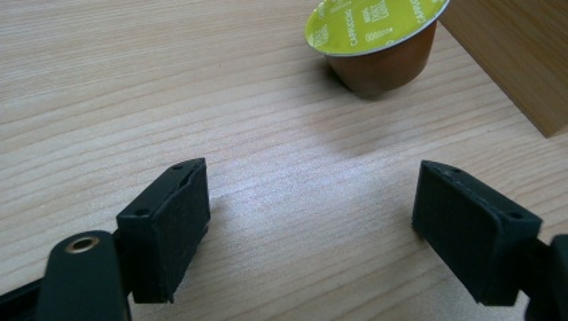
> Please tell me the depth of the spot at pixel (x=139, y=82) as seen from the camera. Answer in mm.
Its depth is about 138 millimetres.
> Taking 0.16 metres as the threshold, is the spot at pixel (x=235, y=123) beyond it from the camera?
no
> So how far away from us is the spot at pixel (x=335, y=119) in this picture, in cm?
12.8 centimetres from the camera.
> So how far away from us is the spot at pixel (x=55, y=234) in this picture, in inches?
Estimated at 4.1 inches.
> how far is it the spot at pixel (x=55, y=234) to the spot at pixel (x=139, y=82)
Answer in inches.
~2.9 inches
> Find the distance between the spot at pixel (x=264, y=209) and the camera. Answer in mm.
The camera is 109 millimetres from the spot at pixel (x=264, y=209).
